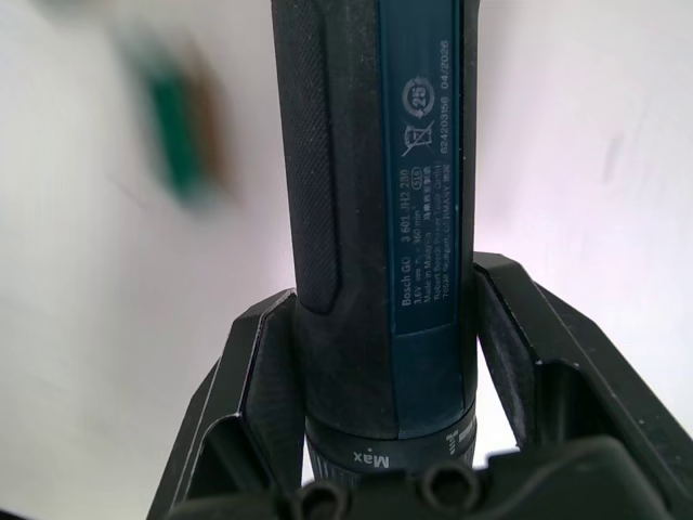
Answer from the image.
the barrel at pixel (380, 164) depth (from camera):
0.07 metres.
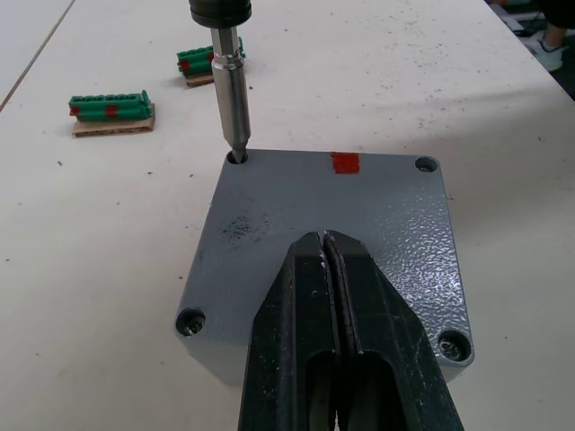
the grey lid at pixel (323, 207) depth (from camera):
0.11 metres.
